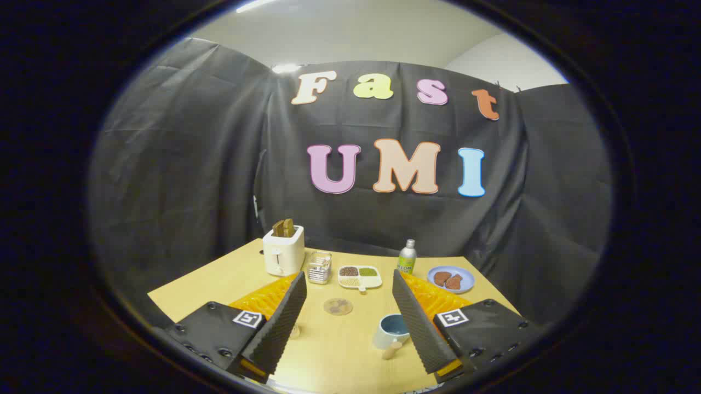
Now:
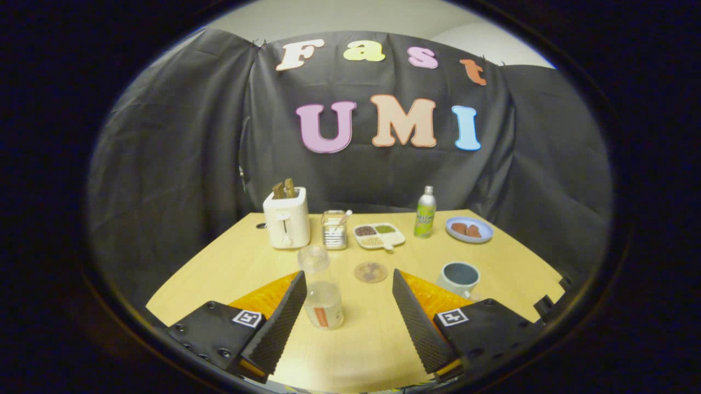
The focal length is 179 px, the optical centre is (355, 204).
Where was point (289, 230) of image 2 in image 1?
[281, 262]
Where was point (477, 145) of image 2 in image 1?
[482, 191]
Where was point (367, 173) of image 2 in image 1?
[366, 215]
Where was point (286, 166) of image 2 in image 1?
[296, 201]
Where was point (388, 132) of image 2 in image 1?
[388, 179]
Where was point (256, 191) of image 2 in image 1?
[266, 220]
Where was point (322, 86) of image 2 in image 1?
[331, 126]
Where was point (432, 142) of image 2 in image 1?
[434, 189]
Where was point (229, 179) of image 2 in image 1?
[242, 206]
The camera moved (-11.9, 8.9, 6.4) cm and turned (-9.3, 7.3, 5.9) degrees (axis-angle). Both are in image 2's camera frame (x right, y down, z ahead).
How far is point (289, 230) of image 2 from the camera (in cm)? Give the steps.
Match in image 1: (281, 262)
Lens distortion: too large to triangulate
Depth ≈ 48.1 cm
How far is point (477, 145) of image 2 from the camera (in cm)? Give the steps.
Match in image 1: (482, 191)
Lens distortion: too large to triangulate
Depth ≈ 77.6 cm
